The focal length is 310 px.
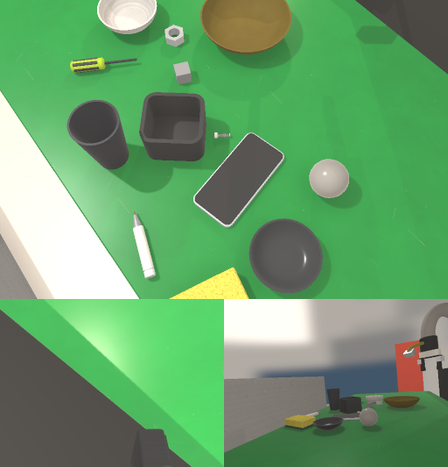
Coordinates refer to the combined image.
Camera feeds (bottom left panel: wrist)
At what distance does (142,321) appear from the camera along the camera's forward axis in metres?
0.283

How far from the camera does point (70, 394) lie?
42.6cm

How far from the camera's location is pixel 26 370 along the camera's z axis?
368mm

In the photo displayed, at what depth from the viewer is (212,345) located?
30.8cm

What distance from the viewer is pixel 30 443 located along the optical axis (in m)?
0.321

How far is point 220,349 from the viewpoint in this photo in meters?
0.313

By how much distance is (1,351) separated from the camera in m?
0.347

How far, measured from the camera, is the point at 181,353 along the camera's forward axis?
31.4 cm

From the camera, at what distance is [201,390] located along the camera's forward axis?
14.02 inches
